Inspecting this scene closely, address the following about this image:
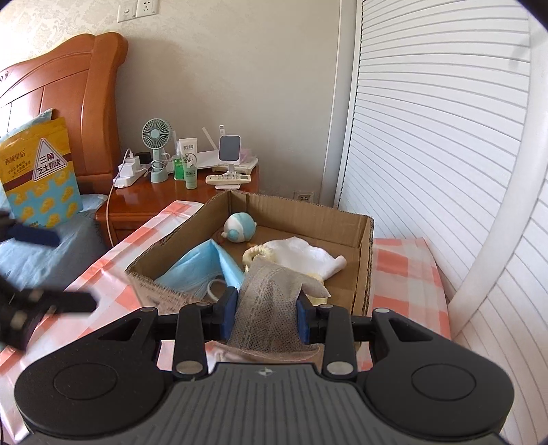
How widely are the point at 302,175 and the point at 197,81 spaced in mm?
549

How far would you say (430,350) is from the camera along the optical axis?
61 millimetres

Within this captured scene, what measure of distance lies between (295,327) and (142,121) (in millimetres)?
984

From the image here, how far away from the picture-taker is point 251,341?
0.430ft

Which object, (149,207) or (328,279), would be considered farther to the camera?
(149,207)

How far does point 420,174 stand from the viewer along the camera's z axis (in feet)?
1.51

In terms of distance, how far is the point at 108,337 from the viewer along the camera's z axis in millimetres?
72

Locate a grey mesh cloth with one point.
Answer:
[265,312]

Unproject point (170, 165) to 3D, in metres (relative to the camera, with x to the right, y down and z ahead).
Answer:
(-0.328, -0.233, 0.793)

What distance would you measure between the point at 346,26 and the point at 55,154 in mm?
1018

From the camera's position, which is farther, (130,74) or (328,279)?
(130,74)

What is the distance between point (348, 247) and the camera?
404 mm

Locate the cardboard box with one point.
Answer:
(365, 270)

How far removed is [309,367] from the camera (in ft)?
0.20

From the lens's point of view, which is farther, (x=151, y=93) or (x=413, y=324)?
(x=151, y=93)

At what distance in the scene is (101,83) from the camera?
596mm

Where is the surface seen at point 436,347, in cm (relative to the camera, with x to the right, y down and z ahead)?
(5.3, 3.6, 6.2)

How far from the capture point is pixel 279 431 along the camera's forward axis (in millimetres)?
40

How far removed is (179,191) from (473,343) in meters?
0.77
